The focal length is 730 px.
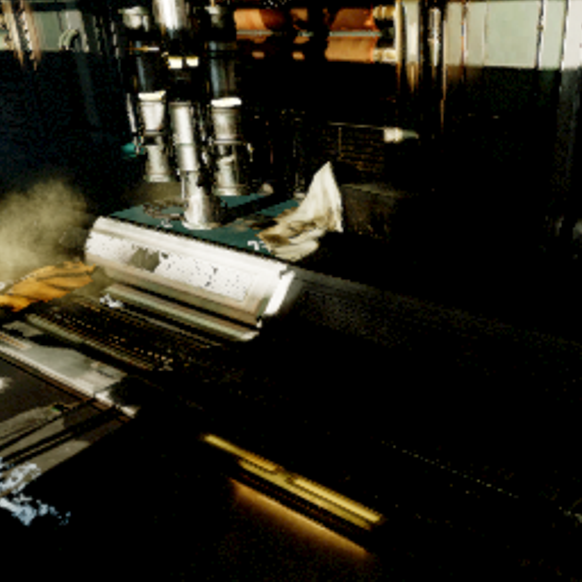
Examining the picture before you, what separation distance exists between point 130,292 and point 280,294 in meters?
1.80

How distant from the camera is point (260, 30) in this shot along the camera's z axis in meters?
8.70

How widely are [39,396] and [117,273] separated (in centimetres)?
252

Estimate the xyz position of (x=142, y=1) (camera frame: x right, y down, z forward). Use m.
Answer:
(-1.94, -3.78, 11.20)

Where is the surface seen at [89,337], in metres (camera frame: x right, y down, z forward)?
(-1.61, 0.44, 6.19)

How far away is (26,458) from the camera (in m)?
4.50

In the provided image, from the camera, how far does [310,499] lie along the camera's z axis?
378cm

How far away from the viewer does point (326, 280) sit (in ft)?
19.7

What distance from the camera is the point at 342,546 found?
136 inches

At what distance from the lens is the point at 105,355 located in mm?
5959

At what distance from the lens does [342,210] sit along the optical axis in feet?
22.6

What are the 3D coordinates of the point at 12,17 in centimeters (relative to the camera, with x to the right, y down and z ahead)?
(-389, -373, 1191)

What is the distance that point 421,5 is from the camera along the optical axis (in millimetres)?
6921

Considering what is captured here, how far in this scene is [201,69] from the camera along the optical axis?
6778 millimetres
